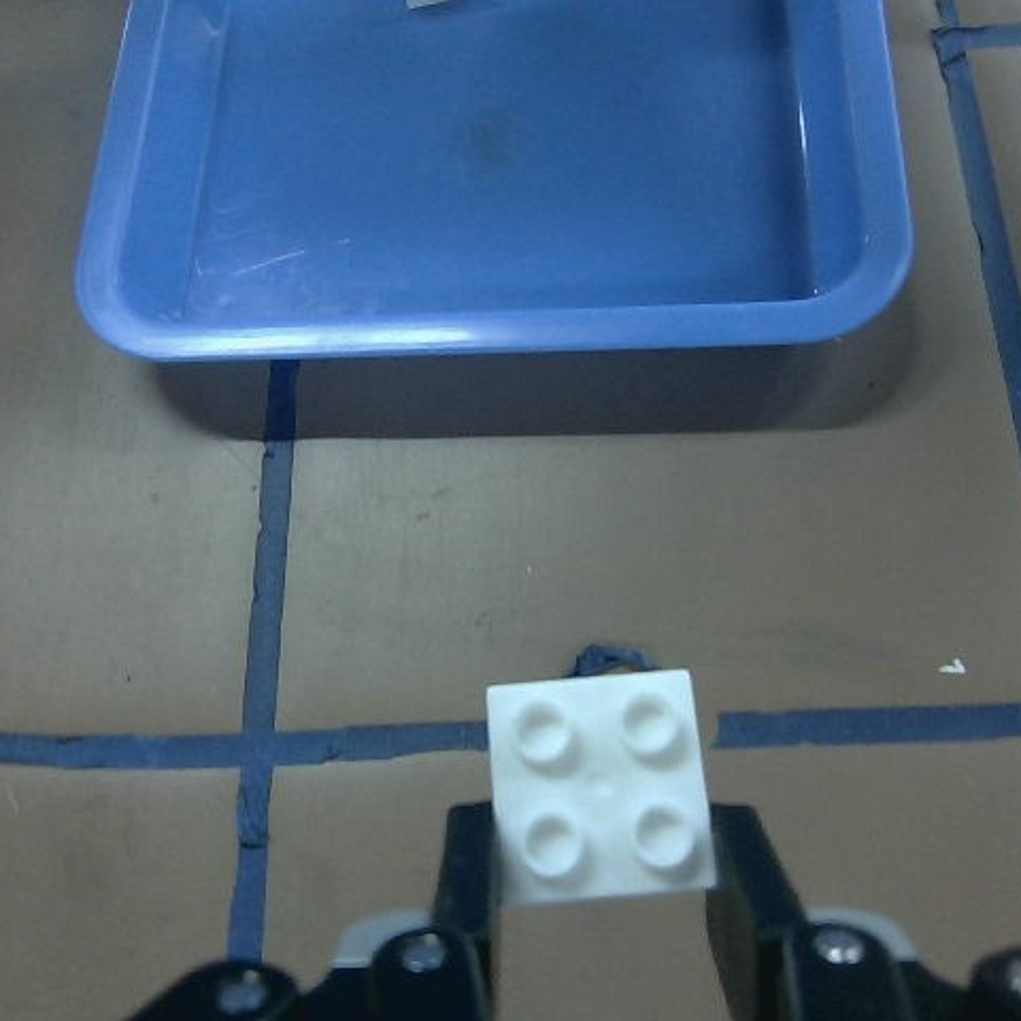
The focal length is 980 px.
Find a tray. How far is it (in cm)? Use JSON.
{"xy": [483, 173], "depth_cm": 35.6}
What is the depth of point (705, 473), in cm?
30.9
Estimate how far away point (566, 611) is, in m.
0.298
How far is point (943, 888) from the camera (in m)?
0.262
